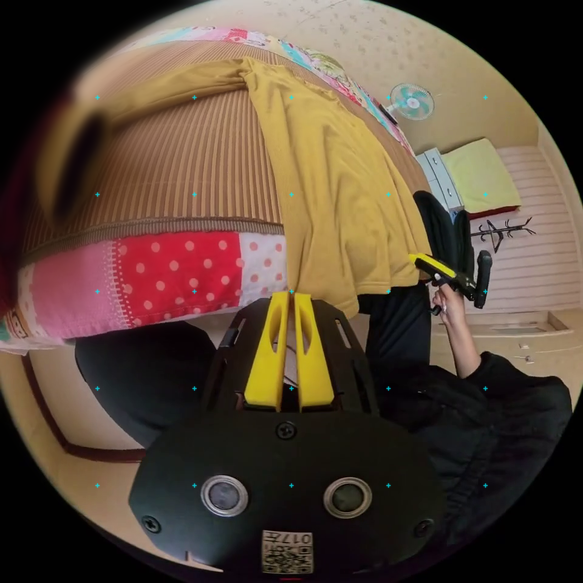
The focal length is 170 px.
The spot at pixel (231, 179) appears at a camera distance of 6.5 inches.
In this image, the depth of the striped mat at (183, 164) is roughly 5.4 inches.
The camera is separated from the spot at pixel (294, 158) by 7.5 inches.
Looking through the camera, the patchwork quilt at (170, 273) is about 5.6 inches away.
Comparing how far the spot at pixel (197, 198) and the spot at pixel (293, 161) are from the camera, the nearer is the spot at pixel (197, 198).
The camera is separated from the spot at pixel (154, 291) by 5.3 inches.
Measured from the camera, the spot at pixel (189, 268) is 6.0 inches away.
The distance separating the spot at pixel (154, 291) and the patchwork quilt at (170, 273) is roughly 1.0 inches.
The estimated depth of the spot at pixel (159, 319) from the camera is 6.0 inches.
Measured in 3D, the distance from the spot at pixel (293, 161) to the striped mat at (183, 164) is 5.6 inches.
